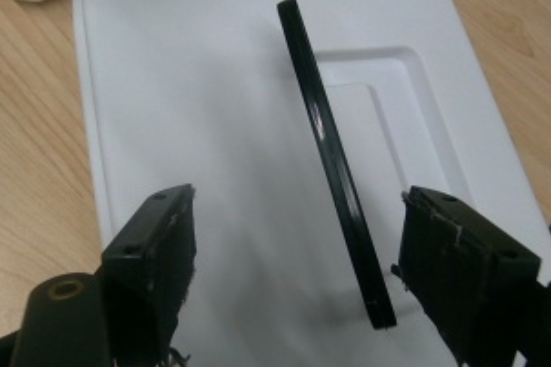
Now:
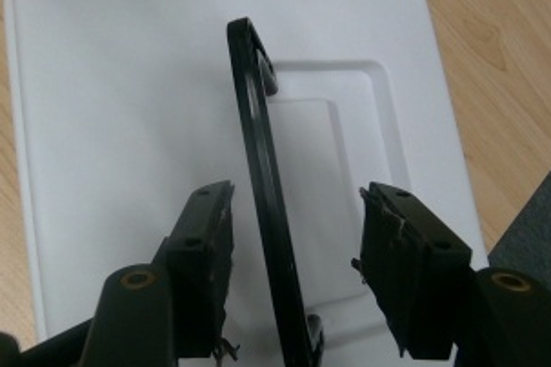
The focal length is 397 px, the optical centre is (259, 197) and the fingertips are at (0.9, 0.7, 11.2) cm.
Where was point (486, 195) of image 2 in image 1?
[536, 176]
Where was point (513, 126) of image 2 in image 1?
[550, 107]
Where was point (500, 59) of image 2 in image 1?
[527, 46]
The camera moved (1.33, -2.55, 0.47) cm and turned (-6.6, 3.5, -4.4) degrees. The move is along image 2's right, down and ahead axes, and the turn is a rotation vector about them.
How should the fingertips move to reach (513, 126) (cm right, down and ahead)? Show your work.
Same point in image 1: (550, 107)
Lens distortion: small
Without the rotation = (550, 107) rotated by (6.6, -3.5, 4.4) degrees = (530, 84)
Shift in y = 84 − 126 = -42 px
Pixels from centre = 84 − 197 = -113 px
Depth = (focal length × move down − pixels from centre × move ahead) / shift = (397 × (-2.55) − (-113) × 0.47) / (-42) = (-1012.35 − (-53.11)) / (-42) = -959.24 / (-42) = 22.8 cm
Right of the camera ≈ 14.8 cm
Down from the camera ≈ -4.1 cm
From the fingertips = (right, down, depth) − fingertips = (14.8, -4.1, 22.8) − (0.9, 0.7, 11.2) = (13.9, -4.8, 11.6) cm
Would closing now pinch that exact spot? no
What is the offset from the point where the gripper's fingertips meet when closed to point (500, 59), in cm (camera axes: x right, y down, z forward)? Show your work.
Same point in image 1: (527, 46)
Lens distortion: small
Without the rotation = (527, 46) rotated by (6.6, -3.5, 4.4) degrees = (517, 19)
Shift in y = 19 − 59 = -40 px
Pixels from centre = 19 − 197 = -178 px
Depth = (focal length × move down − pixels from centre × move ahead) / shift = (397 × (-2.55) − (-178) × 0.47) / (-40) = (-1012.35 − (-83.66)) / (-40) = -928.69 / (-40) = 23.2 cm
Right of the camera ≈ 14.3 cm
Down from the camera ≈ -8.2 cm
From the fingertips = (right, down, depth) − fingertips = (14.3, -8.2, 23.2) − (0.9, 0.7, 11.2) = (13.4, -8.9, 12.0) cm
Would closing now pinch that exact spot? no
